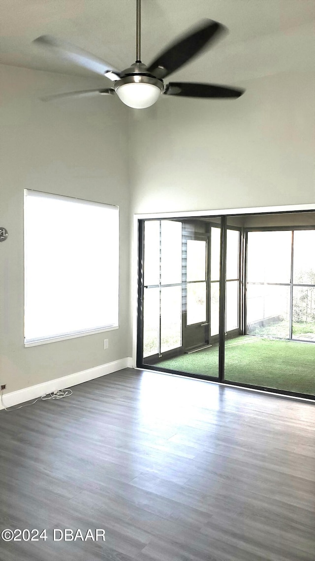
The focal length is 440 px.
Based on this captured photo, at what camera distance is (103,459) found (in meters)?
3.09

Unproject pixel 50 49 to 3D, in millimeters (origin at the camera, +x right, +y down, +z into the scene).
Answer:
(-602, -1299, 2490)

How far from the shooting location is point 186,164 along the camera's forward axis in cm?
507

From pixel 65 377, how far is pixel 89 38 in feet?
10.5

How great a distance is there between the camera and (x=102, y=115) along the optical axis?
16.8 feet

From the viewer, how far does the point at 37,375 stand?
4391 millimetres

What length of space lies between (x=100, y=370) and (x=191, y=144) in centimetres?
280

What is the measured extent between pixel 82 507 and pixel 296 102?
3927 millimetres

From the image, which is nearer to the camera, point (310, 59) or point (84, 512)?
point (84, 512)

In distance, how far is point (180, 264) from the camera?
521 centimetres

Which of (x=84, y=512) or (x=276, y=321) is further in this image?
(x=276, y=321)

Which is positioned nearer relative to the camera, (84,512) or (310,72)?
(84,512)

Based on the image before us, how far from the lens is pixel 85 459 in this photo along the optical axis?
10.1ft

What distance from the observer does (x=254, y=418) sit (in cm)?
387

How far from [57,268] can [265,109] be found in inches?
105

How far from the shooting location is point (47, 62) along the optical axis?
3.99 meters

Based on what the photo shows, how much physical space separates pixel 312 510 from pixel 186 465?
85 cm

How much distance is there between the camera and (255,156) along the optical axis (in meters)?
4.58

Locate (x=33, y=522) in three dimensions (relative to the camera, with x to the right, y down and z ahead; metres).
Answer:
(-0.67, 1.29, 2.38)

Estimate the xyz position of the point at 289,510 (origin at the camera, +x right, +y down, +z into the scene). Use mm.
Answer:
(747, 1301, 2506)

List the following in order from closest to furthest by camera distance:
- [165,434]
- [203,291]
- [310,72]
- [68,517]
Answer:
[68,517], [165,434], [310,72], [203,291]

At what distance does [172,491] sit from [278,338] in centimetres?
233

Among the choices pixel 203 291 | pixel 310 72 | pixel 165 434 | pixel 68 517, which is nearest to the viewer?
pixel 68 517
